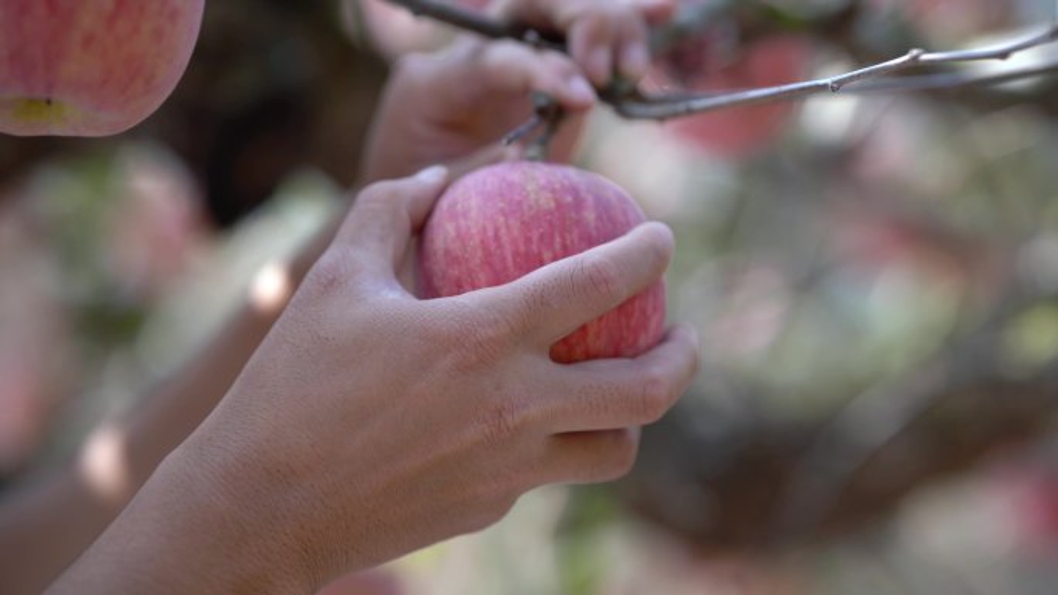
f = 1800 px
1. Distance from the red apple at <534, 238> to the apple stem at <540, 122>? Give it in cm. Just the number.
6.5
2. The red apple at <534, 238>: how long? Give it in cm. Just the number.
7.7
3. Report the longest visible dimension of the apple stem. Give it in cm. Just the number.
2.2
